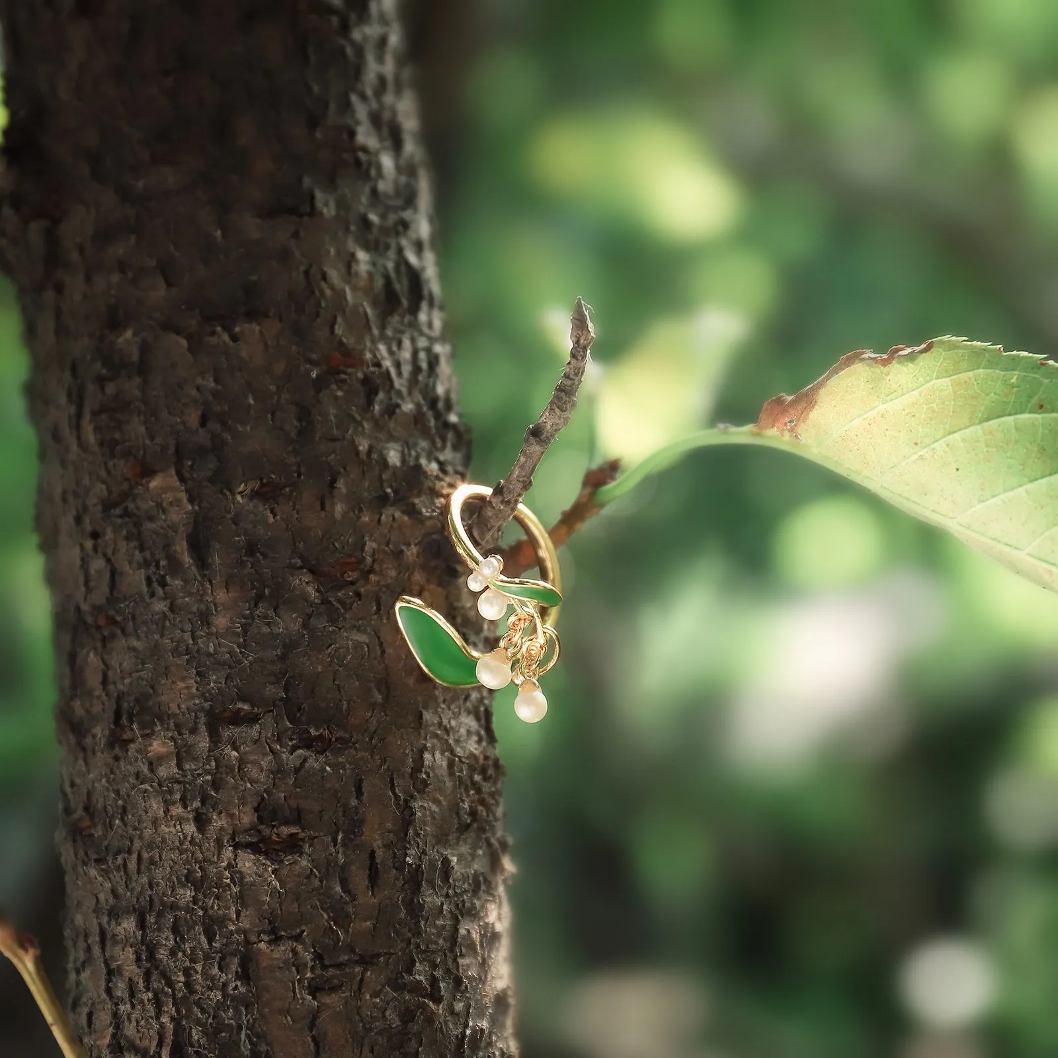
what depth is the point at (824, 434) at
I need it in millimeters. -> around 211 mm
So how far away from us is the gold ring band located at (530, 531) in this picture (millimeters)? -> around 226 mm
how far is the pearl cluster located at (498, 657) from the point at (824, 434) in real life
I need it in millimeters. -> around 53 mm
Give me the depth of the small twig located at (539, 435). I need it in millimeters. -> around 191 mm
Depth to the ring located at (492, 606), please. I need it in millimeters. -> around 205 mm
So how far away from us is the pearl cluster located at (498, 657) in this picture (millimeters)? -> around 203 mm
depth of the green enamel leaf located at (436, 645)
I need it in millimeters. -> around 197 mm
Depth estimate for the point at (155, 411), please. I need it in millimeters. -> around 206 mm
